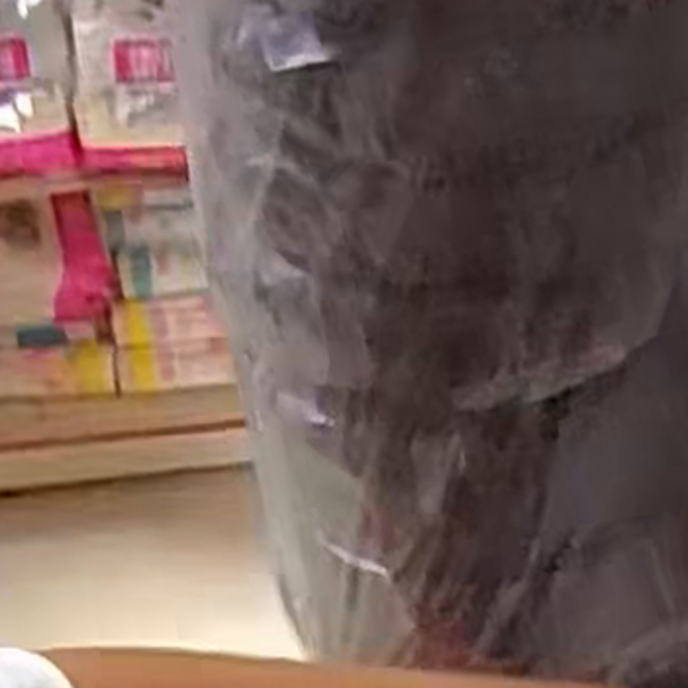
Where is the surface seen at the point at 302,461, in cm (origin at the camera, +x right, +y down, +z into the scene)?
(-1.7, 4.9, 65.3)

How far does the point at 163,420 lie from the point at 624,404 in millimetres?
1501

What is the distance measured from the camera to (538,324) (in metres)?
0.608

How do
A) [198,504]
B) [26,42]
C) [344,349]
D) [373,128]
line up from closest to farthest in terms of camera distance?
[373,128] < [344,349] < [26,42] < [198,504]

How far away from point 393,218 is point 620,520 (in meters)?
0.177

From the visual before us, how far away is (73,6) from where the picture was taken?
174.5cm

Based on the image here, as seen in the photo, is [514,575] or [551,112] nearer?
[551,112]

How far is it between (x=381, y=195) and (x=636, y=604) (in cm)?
23.4

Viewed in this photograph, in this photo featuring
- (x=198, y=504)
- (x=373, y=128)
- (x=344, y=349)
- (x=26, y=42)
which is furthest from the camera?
(x=198, y=504)

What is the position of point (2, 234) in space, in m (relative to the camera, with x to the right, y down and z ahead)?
(-0.426, -0.137, 1.973)

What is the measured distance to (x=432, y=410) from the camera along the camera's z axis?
60.1 centimetres

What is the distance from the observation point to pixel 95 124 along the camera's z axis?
1.873 m

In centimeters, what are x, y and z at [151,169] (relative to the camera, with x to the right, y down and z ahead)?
(-21.8, -19.7, 180.5)

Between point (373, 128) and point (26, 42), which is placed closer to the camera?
point (373, 128)

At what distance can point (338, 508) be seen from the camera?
65.2 cm

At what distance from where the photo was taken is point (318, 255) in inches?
23.83

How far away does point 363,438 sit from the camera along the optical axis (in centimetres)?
62.2

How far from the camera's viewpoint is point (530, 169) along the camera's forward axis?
0.571 meters

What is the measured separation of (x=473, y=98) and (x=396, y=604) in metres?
0.233

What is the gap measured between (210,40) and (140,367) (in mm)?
1543

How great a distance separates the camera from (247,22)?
57.0 centimetres
